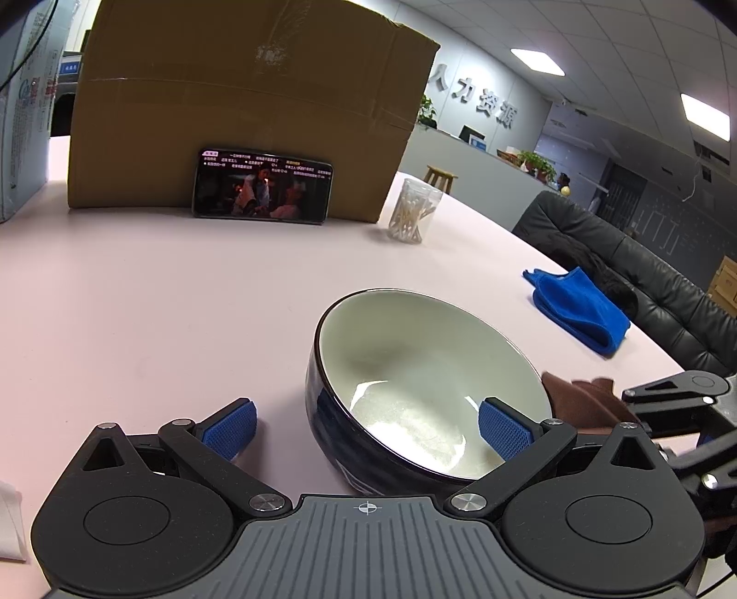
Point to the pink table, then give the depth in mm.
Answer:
(138,299), 189 mm

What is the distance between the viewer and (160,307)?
19.1 centimetres

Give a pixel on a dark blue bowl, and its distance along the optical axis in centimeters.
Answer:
[413, 383], 19.1 centimeters

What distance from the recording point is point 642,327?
3.831 ft

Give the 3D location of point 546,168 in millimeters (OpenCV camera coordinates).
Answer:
(1897, -1608, 3100)

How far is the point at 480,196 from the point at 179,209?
3.04m

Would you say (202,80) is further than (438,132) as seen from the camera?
No

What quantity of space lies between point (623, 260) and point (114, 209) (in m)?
1.81

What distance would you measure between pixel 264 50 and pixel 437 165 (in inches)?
111.47

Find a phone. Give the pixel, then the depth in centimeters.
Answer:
(263, 186), 34.0 centimeters

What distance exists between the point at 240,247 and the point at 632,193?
611.1cm

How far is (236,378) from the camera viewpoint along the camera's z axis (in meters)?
0.17

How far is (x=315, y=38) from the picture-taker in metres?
0.27

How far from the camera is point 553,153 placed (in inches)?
181.15

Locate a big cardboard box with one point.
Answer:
(248, 106)

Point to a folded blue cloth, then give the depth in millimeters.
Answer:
(579, 309), 400 millimeters

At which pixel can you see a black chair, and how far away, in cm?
[645, 276], 121.1 cm

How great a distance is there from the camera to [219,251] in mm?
272

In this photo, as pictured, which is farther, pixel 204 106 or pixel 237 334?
pixel 204 106

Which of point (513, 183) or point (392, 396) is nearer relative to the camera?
point (392, 396)

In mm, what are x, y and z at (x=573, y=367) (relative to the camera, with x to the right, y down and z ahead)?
(201, 48, 295)

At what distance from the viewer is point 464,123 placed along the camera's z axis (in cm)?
374.1

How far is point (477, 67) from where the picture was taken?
3356mm
